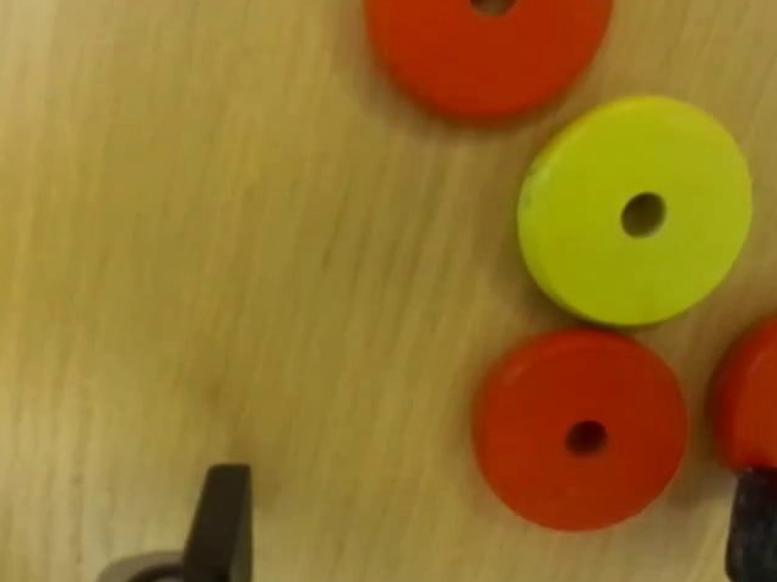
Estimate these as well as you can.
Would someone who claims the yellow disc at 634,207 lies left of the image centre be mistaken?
yes
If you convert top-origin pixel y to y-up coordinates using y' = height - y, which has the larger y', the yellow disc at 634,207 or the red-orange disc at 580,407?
the yellow disc
